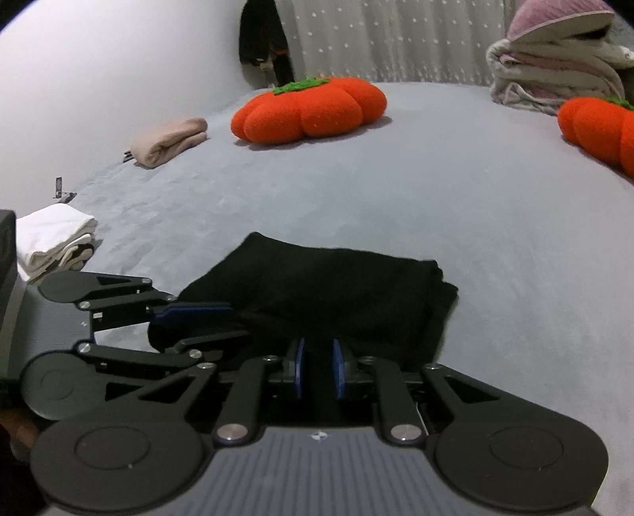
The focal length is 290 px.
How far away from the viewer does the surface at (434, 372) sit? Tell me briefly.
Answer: About 0.085 metres from the camera.
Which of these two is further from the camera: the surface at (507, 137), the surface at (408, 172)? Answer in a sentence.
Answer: My answer is the surface at (507, 137).
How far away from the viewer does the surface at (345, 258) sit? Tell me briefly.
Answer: Somewhere near 0.213 metres.
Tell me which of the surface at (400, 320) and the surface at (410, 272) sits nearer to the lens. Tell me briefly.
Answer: The surface at (400, 320).
